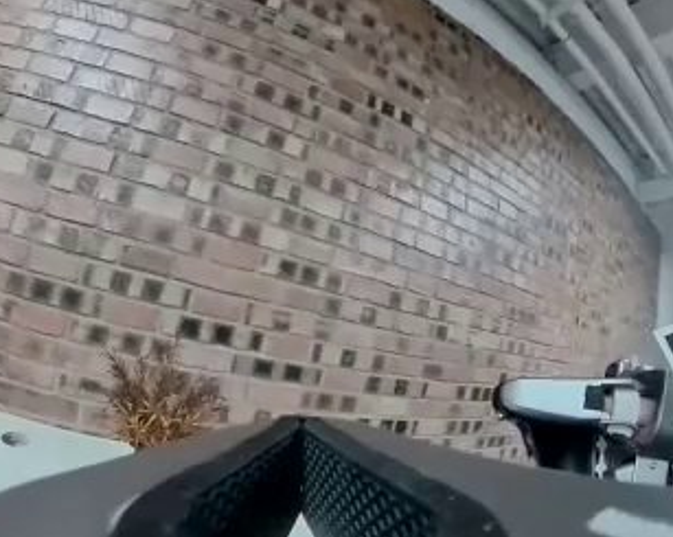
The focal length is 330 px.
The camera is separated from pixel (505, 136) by 120.9 centimetres.
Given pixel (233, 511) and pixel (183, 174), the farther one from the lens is pixel (183, 174).
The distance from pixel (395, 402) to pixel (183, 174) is 82.4 centimetres.
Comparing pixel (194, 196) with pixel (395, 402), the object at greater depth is pixel (395, 402).
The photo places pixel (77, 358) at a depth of 55.0 centimetres.
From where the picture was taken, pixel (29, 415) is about 48.8 centimetres away.
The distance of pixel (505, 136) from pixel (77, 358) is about 154.4 centimetres.
